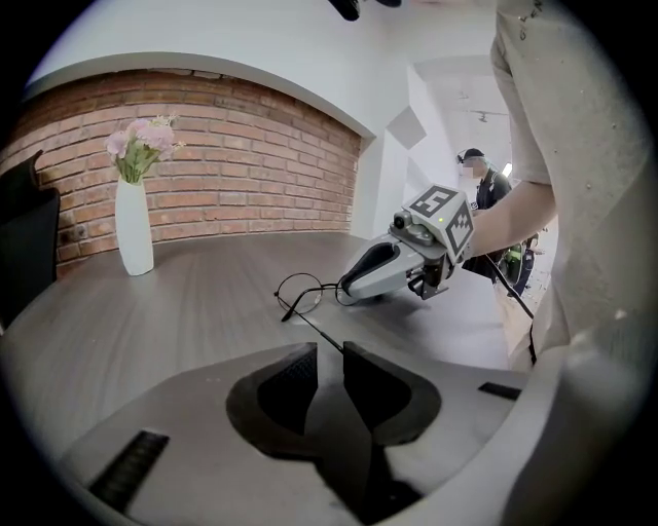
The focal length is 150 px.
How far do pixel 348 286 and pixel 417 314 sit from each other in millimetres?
119

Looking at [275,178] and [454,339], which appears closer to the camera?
[454,339]

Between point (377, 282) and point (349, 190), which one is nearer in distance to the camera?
point (377, 282)

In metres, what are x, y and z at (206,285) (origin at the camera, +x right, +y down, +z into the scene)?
(-0.211, 0.037, 0.217)

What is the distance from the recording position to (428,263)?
16.5 cm

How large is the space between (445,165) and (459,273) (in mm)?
2486

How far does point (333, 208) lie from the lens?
0.999m

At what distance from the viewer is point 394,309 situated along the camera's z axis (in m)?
0.216

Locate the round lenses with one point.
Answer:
(299, 291)

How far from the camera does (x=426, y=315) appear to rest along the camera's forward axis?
203 mm

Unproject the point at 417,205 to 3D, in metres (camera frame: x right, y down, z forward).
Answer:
(0.123, -0.082, 0.196)

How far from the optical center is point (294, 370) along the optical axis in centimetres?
7.1

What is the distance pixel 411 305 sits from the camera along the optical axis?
0.229 meters

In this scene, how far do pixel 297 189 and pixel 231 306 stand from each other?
75.7 cm

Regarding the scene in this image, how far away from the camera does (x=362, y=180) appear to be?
1020mm

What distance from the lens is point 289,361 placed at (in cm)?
7.1

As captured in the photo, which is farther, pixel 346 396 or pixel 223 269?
pixel 223 269

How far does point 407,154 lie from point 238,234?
138.8cm
